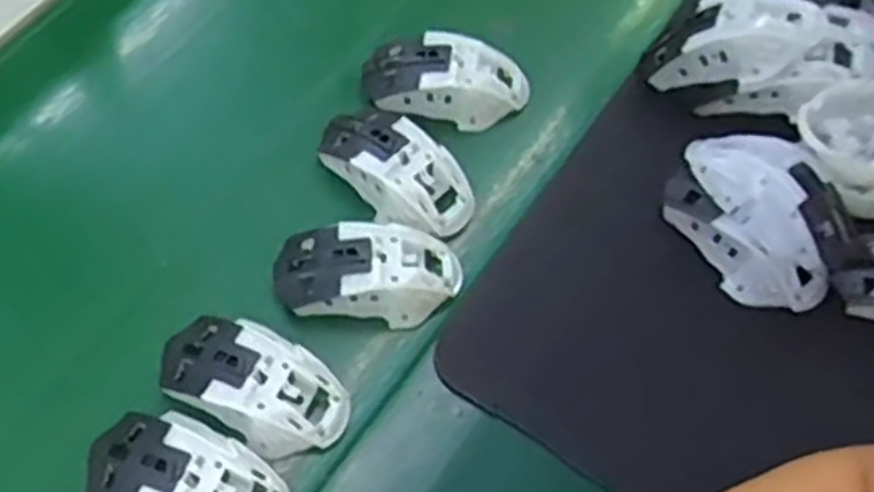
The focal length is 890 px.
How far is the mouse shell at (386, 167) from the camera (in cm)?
60.1
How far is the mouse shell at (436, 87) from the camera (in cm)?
63.7
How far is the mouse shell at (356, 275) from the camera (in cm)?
56.3
